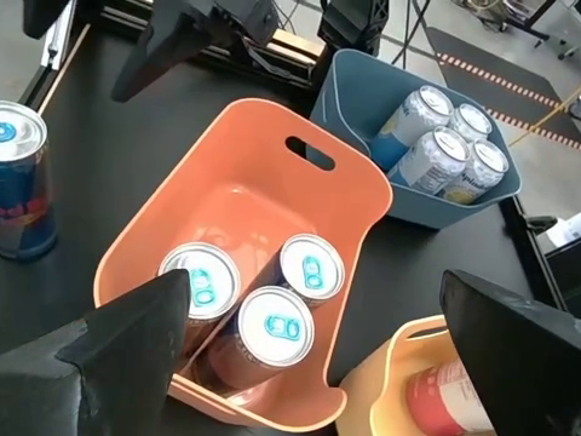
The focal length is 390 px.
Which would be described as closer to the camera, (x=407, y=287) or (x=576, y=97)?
(x=407, y=287)

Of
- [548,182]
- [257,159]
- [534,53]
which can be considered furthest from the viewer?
[534,53]

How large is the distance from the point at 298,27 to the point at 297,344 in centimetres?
236.8

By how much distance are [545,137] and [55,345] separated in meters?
3.618

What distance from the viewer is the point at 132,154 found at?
44.1 cm

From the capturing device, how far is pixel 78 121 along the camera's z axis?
0.435m

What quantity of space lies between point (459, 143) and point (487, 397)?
457mm

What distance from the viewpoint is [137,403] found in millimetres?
75

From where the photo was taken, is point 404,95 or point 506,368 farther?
point 404,95

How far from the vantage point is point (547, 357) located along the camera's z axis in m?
0.071

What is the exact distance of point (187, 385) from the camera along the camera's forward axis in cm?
22.3

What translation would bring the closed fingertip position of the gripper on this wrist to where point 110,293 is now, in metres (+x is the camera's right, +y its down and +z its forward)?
(-0.124, 0.031, 0.145)

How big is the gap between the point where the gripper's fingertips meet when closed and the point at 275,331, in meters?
0.146

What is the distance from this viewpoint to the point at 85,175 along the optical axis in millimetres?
402

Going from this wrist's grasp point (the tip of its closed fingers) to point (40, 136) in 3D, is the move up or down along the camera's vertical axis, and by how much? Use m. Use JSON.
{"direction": "up", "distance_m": 0.074}

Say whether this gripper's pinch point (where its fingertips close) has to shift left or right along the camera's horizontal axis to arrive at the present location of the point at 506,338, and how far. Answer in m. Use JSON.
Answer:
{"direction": "right", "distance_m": 0.037}

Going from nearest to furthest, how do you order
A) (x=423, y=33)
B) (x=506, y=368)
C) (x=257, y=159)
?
1. (x=506, y=368)
2. (x=257, y=159)
3. (x=423, y=33)

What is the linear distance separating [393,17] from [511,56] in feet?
4.763

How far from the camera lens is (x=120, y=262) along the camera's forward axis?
0.875 ft

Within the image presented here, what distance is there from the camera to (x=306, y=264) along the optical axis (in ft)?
0.934

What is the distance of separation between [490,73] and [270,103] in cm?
358.2

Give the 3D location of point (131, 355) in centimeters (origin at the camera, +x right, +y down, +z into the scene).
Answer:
(-3.0, 2.6, 7.2)

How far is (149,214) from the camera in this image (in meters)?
0.288

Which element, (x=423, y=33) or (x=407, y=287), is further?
(x=423, y=33)

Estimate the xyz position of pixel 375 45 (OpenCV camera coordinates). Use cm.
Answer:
(12.1, -24.6, 56.6)

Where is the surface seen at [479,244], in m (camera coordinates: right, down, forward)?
(0.292, 0.040, 0.618)

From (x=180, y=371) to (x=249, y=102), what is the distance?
253 millimetres
